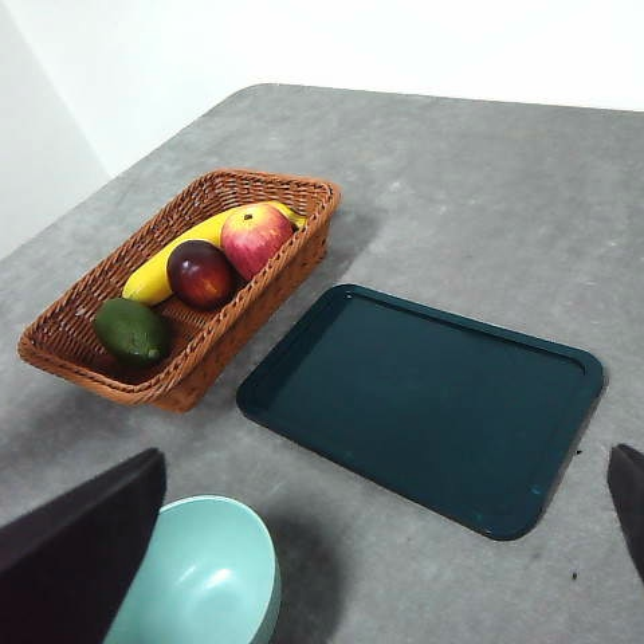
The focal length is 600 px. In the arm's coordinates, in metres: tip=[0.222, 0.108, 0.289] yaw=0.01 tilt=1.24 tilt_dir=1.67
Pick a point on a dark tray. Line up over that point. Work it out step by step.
Dark tray: at (423, 404)
Going straight down, the gripper lands: below the image
Error right in the image ≈ -0.036 m
Error up in the image ≈ 0.239 m
Image right, in the arm's axes = (cos(yaw), sin(yaw)) = (cos(0.01), sin(0.01)) = (1.000, 0.010)
Image up, in the arm's axes = (-sin(yaw), cos(yaw)) = (-0.010, 1.000)
Move = error right × image right + error up × image up = -0.036 × (1.000, 0.010) + 0.239 × (-0.010, 1.000) = (-0.038, 0.239) m
Goal = tip + move = (0.222, 0.108) + (-0.038, 0.239) = (0.184, 0.347) m
Distance to move = √((-0.038)² + 0.239²) = 0.242 m
Lined up before moving (within 0.02 m)? 0.242 ≥ 0.02, so no
